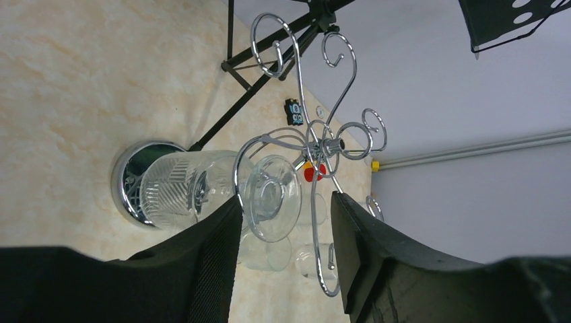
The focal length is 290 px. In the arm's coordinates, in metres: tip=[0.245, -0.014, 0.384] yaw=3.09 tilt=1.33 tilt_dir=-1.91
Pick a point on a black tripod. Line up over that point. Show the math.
Black tripod: at (318, 19)
Going straight down, the gripper lands at: (74, 233)
Offset right in the picture ~ 0.179 m
Offset up in the picture ~ 0.315 m
Picture right, in the arm's axes = (cos(yaw), sin(yaw)) = (cos(3.09), sin(3.09)) = (-0.999, 0.052)
Picture up, in the arm's axes = (-sin(yaw), cos(yaw)) = (-0.052, -0.999)
Move = offset right * picture right + offset up * picture up = 0.179 * (-0.999, 0.052) + 0.315 * (-0.052, -0.999) = (-0.195, -0.305) m
New position = tip + move = (0.245, -0.014) + (-0.195, -0.305) = (0.050, -0.319) m
Distance to move = sqrt((-0.195)**2 + (-0.305)**2) = 0.362 m
Lined up to begin with (within 0.02 m)? 0.362 >= 0.02, so no
